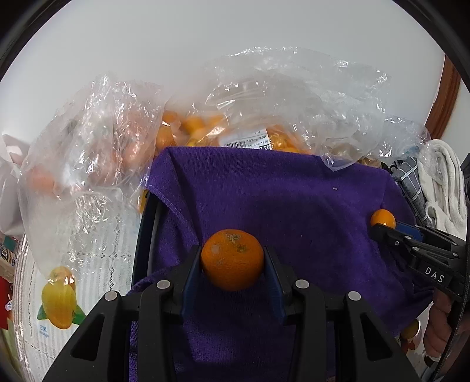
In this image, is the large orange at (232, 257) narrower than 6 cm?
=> Yep
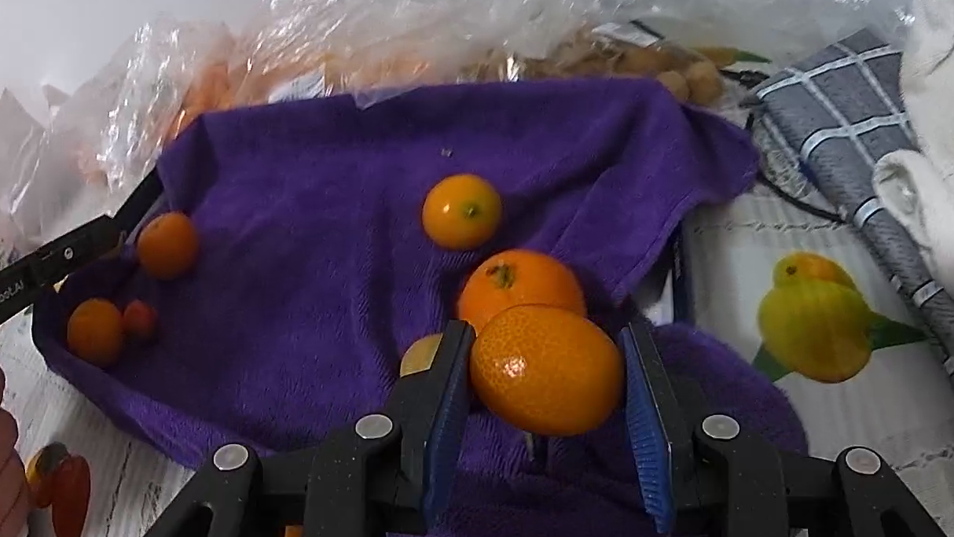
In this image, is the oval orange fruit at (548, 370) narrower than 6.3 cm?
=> Yep
